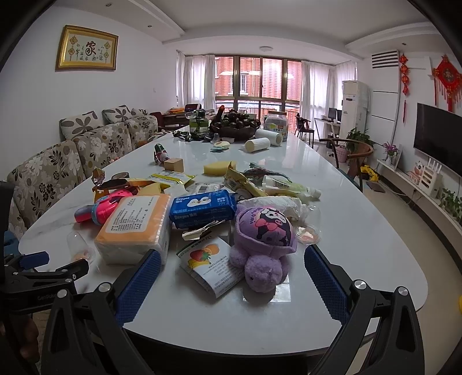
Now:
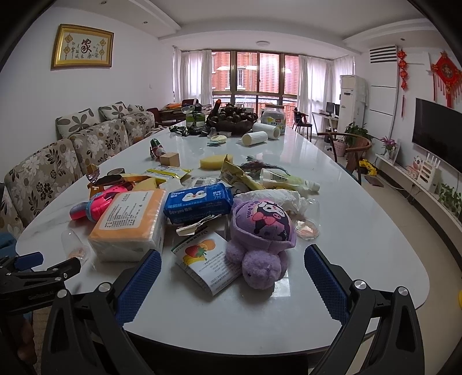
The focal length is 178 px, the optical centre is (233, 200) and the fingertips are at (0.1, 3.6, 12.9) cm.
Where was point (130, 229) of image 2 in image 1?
[136, 233]
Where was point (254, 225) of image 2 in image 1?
[256, 231]
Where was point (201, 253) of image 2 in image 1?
[205, 257]
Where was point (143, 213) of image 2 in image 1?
[149, 217]
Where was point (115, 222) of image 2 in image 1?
[122, 225]
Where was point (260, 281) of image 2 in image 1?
[262, 284]
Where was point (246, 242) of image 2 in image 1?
[249, 247]
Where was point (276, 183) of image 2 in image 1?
[278, 190]
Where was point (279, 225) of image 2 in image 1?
[281, 231]
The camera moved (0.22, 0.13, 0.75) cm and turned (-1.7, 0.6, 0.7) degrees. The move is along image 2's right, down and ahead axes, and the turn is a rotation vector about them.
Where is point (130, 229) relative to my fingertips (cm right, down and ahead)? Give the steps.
Same point in image 1: (136, 233)
Lens distortion: too large to triangulate
Depth ≈ 17.0 cm
Right of the camera ≈ -11.3 cm
Down from the camera ≈ 3.2 cm
From the fingertips = (right, down, depth) - fingertips = (-11.3, 3.2, 17.0) - (0.1, 3.6, 12.9) = (-11.4, -0.4, 4.1) cm
If I closed now, would that point be between the fingertips? no
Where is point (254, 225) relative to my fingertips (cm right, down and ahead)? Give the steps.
Same point in image 1: (256, 231)
Lens distortion: small
Without the rotation = (256, 231) rotated by (1.7, -0.6, -0.7) degrees = (254, 225)
Disparity in x = 254 - 254 = 0 px, too small to triangulate
Depth ≈ 16.8 cm
Right of the camera = (x - centre x) * depth / focal length = (254 - 233) * 16.8 / 178 = 2.0 cm
Down from the camera = (y - centre y) * depth / focal length = (225 - 200) * 16.8 / 178 = 2.4 cm
From the fingertips = (right, down, depth) - fingertips = (2.0, 2.4, 16.8) - (0.1, 3.6, 12.9) = (1.9, -1.2, 3.9) cm
If I closed now, would that point be between the fingertips? no
